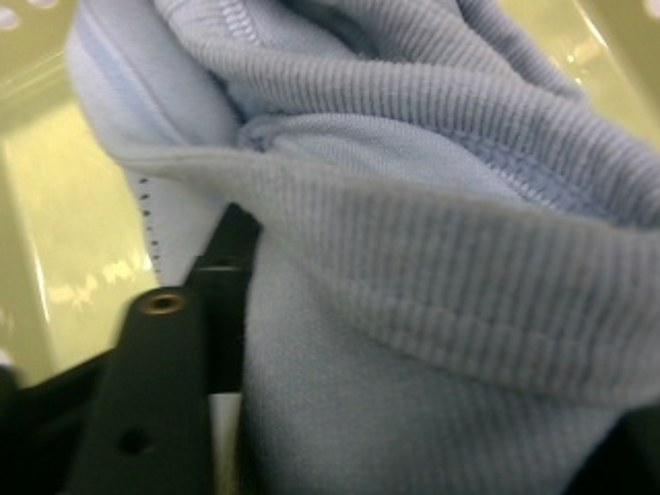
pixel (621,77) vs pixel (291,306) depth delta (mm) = 59
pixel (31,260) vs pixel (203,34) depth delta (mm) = 58
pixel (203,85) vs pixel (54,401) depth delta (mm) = 33
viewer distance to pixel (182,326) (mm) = 71
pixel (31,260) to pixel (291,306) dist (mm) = 124
